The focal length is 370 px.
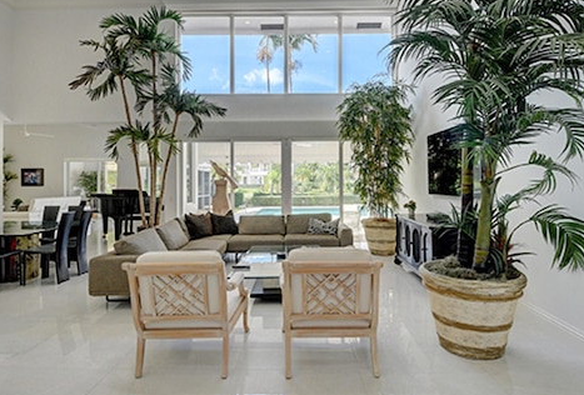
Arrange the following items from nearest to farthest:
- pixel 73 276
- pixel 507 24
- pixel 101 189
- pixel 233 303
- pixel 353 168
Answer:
pixel 507 24 < pixel 233 303 < pixel 73 276 < pixel 353 168 < pixel 101 189

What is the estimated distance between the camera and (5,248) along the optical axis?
16.8 feet

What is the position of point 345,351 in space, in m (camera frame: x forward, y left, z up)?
(2.96, -0.42, -1.21)

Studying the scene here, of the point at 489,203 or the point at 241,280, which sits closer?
the point at 489,203

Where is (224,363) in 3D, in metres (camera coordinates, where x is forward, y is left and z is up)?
(2.60, 0.46, -1.13)

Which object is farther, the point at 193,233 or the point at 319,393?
the point at 193,233

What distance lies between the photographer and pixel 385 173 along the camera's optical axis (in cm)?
651

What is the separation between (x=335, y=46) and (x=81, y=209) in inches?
227

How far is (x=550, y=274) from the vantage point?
135 inches

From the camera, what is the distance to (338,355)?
2.90 m

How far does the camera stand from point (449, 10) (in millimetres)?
2563

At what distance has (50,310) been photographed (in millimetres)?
3987

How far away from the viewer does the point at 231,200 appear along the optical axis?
8.12m

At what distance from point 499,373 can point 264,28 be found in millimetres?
7422

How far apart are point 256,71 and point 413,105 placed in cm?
332

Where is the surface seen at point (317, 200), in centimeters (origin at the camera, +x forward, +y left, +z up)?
(808, -55, -6)

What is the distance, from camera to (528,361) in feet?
8.97

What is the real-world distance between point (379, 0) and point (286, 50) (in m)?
2.15

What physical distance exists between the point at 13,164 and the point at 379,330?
14.0m

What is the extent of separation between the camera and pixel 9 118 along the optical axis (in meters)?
7.81

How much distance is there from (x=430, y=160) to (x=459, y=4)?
12.2ft

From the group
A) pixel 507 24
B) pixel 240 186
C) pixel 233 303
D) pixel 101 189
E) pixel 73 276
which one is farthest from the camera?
pixel 101 189
